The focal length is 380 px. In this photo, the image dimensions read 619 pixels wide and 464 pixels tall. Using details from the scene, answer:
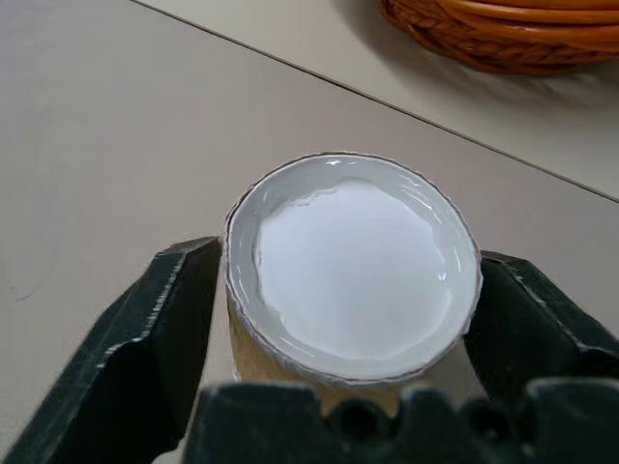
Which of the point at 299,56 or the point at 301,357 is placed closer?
the point at 301,357

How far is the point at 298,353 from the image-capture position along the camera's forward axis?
0.071 meters

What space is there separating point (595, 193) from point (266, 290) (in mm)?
189

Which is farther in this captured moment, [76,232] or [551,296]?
[76,232]

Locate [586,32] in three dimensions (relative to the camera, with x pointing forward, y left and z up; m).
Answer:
(0.158, -0.118, 0.084)

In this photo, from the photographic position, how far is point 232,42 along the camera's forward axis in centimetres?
24.9

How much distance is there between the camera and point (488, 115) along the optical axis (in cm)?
21.6

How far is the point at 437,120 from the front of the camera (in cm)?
21.2

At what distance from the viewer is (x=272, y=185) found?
90 mm

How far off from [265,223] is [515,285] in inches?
2.10

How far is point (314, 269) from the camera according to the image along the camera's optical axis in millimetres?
82

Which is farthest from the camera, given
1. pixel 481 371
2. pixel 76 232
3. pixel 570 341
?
pixel 76 232

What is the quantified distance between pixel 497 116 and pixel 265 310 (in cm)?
20.1

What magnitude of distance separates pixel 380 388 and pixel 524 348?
28 mm

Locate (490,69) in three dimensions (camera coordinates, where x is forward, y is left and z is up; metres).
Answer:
(0.230, -0.113, 0.099)

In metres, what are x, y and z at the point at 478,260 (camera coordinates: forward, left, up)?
(0.084, -0.038, -0.006)

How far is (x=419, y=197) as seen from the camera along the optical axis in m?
0.093

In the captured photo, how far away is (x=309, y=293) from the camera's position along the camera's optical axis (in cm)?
7.9

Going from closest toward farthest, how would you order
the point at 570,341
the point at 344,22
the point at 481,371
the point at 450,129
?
1. the point at 570,341
2. the point at 481,371
3. the point at 450,129
4. the point at 344,22

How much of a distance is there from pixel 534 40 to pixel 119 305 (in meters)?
0.196

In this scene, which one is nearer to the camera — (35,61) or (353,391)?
(353,391)

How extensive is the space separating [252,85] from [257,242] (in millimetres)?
168

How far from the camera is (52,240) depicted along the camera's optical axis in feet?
0.522
